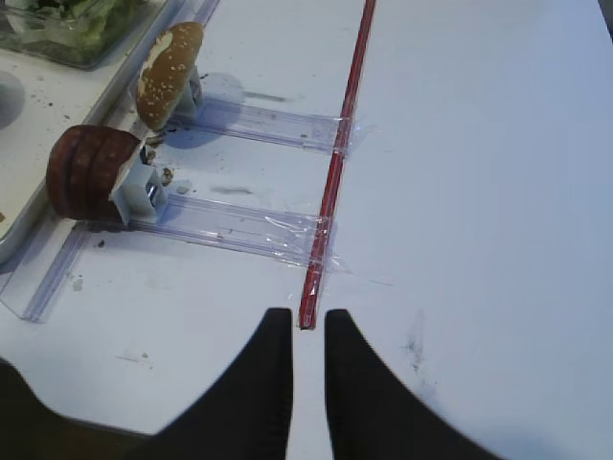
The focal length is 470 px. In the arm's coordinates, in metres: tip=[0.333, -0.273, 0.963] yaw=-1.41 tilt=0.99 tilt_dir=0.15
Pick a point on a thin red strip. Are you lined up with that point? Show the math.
Thin red strip: pixel (337, 158)
Where the gripper would land if it went straight down: (301, 453)
Offset right in the image ~ 0.028 m
Offset up in the image ~ 0.217 m
Image right, in the arm's axes = (cos(yaw), sin(yaw)) = (cos(-1.41), sin(-1.41)) = (0.160, -0.987)
Image up, in the arm's axes = (-sin(yaw), cos(yaw)) = (0.987, 0.160)
Move = offset right * image right + offset up * image up = 0.028 * (0.160, -0.987) + 0.217 * (0.987, 0.160) = (0.219, 0.007) m
Goal = tip + move = (0.333, -0.273) + (0.219, 0.007) = (0.552, -0.266) m
Length of the move = sqrt(0.219**2 + 0.007**2) = 0.219 m
Lined up (within 0.02 m)? 0.219 >= 0.02, so no
